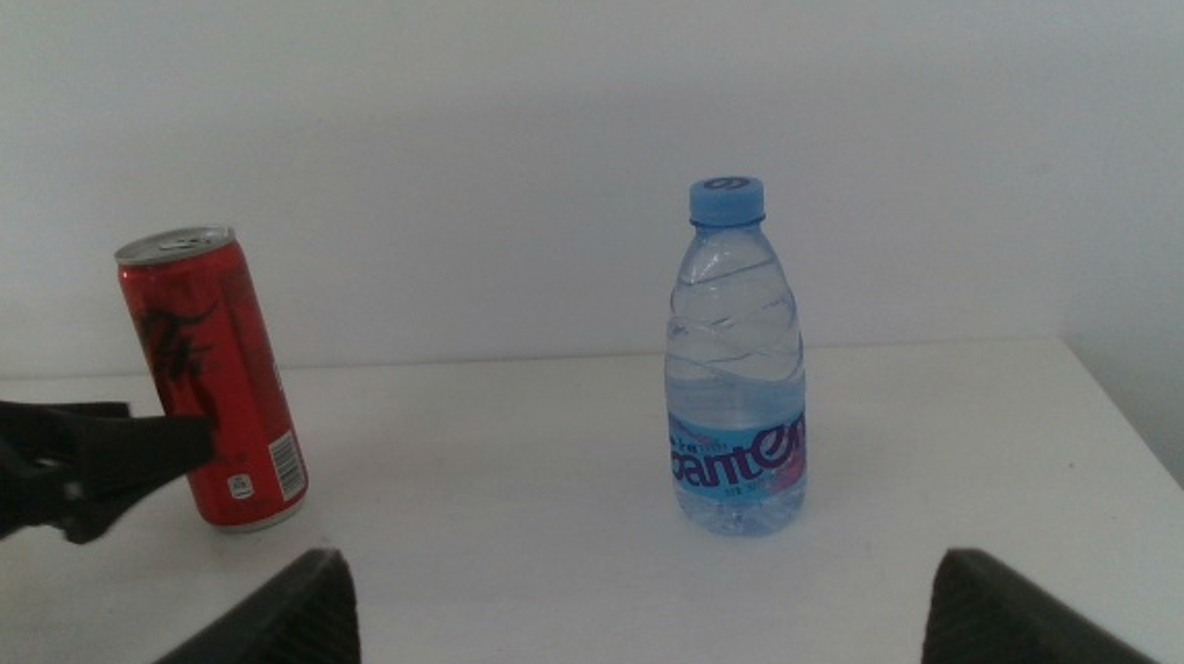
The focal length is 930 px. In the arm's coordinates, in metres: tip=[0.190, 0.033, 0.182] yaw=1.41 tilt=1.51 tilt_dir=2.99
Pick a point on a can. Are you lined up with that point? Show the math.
Can: pixel (214, 381)
Where the gripper would land if lowered vertically: below the picture
Error right in the picture ≈ -0.192 m
Error up in the picture ≈ 0.305 m
Picture right, in the arm's axes = (cos(yaw), sin(yaw)) = (cos(1.41), sin(1.41)) = (0.160, 0.987)
Picture up, in the arm's axes = (-sin(yaw), cos(yaw)) = (-0.987, 0.160)
Move = error right × picture right + error up × picture up = -0.192 × (0.160, 0.987) + 0.305 × (-0.987, 0.160) = (-0.332, -0.141) m
Target = tip + move = (0.190, 0.033) + (-0.332, -0.141) = (-0.142, -0.108) m
Distance to move = √((-0.332)² + (-0.141)²) = 0.361 m
Lined up (within 0.02 m)? 0.361 ≥ 0.02, so no
